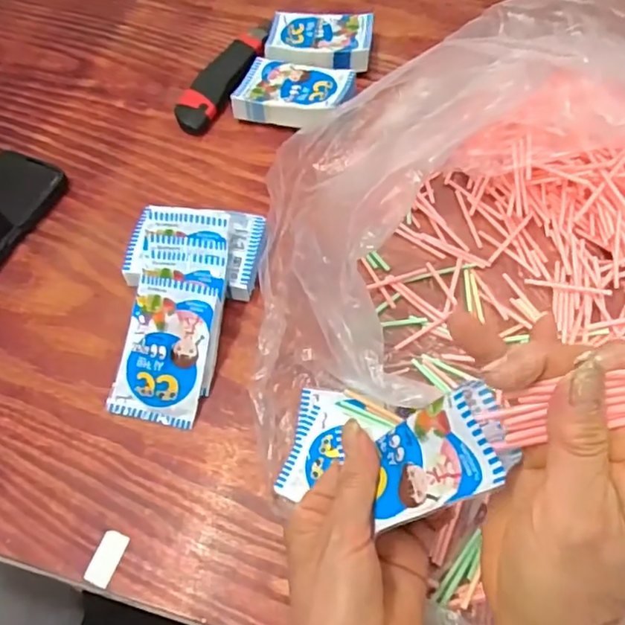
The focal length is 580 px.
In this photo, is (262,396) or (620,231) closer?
(262,396)

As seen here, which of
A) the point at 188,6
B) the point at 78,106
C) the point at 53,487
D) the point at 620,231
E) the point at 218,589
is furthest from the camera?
the point at 188,6

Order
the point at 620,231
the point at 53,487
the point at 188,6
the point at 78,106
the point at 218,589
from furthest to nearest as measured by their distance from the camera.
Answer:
1. the point at 188,6
2. the point at 78,106
3. the point at 620,231
4. the point at 53,487
5. the point at 218,589

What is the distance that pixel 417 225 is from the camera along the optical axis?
19.51 inches

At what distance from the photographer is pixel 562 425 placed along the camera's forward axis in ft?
0.73

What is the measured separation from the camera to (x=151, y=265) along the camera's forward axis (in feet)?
1.47

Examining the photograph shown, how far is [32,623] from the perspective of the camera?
0.47m

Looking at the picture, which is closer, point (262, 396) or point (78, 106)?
point (262, 396)

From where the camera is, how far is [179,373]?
0.43 metres

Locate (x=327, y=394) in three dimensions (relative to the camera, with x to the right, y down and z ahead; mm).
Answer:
(11, 60, 424)

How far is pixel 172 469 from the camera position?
40.9 centimetres

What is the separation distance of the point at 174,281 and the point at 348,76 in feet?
0.93

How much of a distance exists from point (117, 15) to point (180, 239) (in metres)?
0.39

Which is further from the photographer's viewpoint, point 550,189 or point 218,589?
point 550,189

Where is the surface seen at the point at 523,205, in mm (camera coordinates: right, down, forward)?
(175, -88, 484)

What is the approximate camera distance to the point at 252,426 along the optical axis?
42.2cm

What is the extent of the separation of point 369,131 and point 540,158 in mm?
152

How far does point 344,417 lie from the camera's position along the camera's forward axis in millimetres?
412

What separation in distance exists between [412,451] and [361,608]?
0.244 feet

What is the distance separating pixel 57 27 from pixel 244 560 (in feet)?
2.05

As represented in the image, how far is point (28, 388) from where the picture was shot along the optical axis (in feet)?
1.47

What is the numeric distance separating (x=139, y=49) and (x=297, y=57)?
0.19 metres

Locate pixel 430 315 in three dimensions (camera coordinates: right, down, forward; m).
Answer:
(0.091, 0.003, 0.450)
